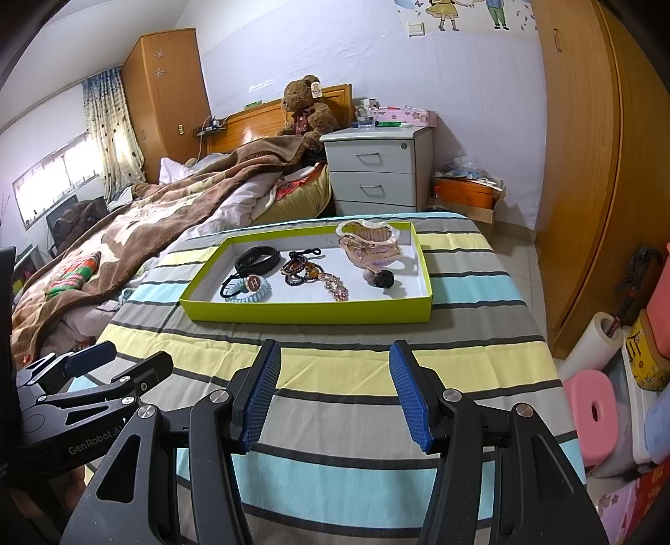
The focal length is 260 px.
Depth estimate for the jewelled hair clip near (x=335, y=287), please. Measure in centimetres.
The jewelled hair clip near (x=335, y=287) sits about 28.9 centimetres away.

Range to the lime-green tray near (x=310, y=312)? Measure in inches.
Around 9.5 inches.

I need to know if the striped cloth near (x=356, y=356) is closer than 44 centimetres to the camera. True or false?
true

